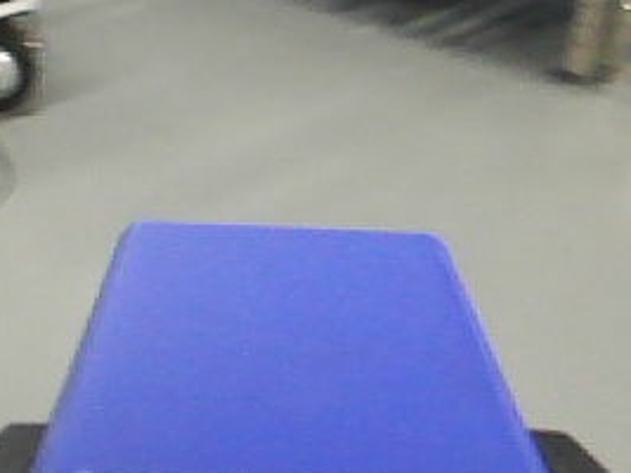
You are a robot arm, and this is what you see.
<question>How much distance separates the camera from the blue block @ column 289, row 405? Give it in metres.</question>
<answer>0.113 metres</answer>
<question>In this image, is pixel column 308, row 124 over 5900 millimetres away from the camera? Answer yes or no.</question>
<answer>No</answer>
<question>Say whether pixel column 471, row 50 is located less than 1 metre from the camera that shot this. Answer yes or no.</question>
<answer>No</answer>
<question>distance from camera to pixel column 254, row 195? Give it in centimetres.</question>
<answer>231.5 centimetres</answer>
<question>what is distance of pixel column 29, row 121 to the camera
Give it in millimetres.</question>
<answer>2542 millimetres</answer>
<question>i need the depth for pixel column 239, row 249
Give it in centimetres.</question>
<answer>16.3 centimetres</answer>
